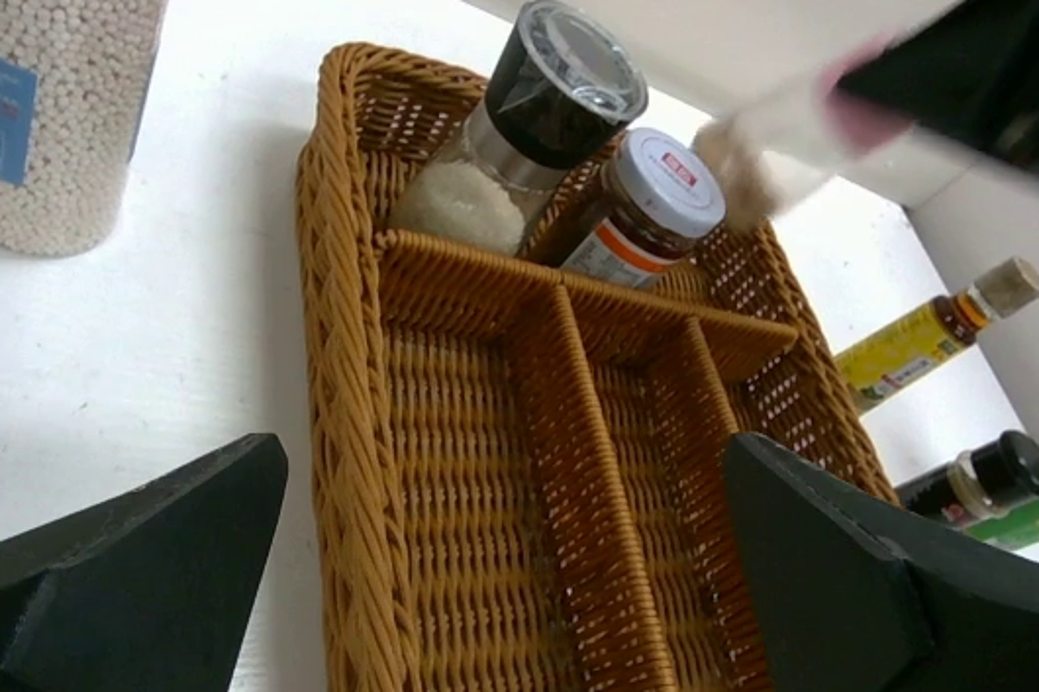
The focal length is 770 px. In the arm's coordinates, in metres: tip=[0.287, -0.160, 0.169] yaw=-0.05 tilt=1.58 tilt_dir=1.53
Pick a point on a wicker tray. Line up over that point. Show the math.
Wicker tray: pixel (545, 657)
Going straight down, the gripper lands at: (257, 675)
Gap right in the image ≈ 0.106 m
Gap up in the image ≈ 0.022 m
Image right, in the arm's axes = (cos(yaw), sin(yaw)) = (cos(-0.05), sin(-0.05)) = (0.999, -0.050)
Image up, in the arm's axes = (-sin(yaw), cos(yaw)) = (0.050, 0.999)
Move = gap right × image right + gap up × image up = 0.106 × (0.999, -0.050) + 0.022 × (0.050, 0.999) = (0.107, 0.017) m
Goal = tip + move = (0.287, -0.160) + (0.107, 0.017) = (0.394, -0.143) m
Length of the move = √(0.107² + 0.017²) = 0.108 m
Lined up to begin with (within 0.02 m)? 0.108 ≥ 0.02, so no
